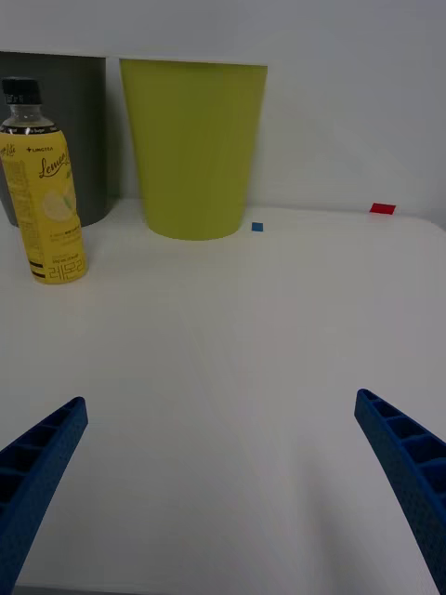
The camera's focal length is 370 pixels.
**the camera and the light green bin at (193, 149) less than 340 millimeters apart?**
nope

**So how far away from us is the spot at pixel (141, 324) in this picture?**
approx. 371 millimeters

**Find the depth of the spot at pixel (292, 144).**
approx. 623 millimeters

